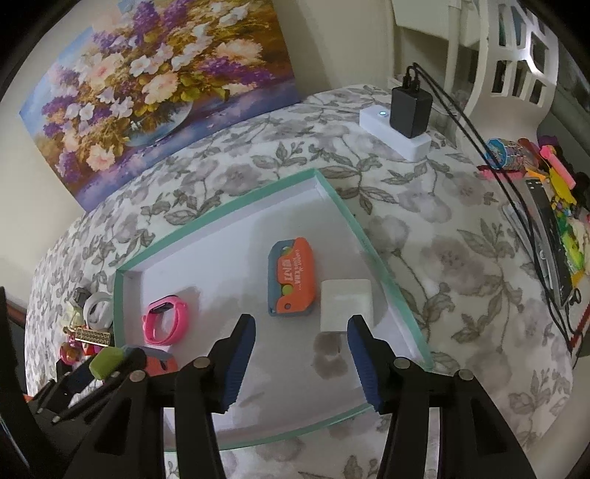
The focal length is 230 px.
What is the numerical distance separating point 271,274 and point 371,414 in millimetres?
156

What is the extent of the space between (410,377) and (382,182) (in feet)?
0.800

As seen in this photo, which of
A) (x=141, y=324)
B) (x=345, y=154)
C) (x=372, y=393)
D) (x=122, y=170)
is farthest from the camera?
(x=122, y=170)

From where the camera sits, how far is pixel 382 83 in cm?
43.1

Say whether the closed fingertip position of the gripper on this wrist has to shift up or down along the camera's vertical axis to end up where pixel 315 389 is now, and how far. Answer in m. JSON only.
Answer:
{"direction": "down", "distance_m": 0.074}

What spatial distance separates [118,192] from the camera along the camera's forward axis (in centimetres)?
38.0

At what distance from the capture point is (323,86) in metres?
0.425

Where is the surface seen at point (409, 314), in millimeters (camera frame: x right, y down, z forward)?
(87, 43, 160)

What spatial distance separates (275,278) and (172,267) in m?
0.143

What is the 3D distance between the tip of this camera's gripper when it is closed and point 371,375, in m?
0.063

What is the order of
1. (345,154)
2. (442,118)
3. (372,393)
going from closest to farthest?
1. (372,393)
2. (345,154)
3. (442,118)

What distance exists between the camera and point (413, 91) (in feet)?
0.632

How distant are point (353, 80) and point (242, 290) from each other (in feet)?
1.803

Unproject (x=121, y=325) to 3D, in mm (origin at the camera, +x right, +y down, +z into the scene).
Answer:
(-218, 82, 208)

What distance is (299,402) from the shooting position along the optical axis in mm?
167

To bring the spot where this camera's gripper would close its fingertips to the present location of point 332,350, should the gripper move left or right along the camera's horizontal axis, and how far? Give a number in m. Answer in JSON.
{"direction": "right", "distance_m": 0.027}

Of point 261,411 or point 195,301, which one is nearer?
point 261,411

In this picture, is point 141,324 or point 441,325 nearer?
point 441,325

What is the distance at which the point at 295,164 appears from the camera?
0.291 m

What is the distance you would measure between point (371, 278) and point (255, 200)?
5.97 inches

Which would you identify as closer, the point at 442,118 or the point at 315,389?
the point at 315,389

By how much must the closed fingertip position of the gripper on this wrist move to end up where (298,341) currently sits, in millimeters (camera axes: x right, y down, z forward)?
(-1, 35, 62)

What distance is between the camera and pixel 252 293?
0.218 m

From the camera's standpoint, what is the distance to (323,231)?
23.5 cm

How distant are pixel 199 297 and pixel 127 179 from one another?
0.393 m

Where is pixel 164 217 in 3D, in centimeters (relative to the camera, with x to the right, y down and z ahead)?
(-20.0, -6.3, 29.3)

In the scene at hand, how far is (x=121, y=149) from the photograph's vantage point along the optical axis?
0.326m
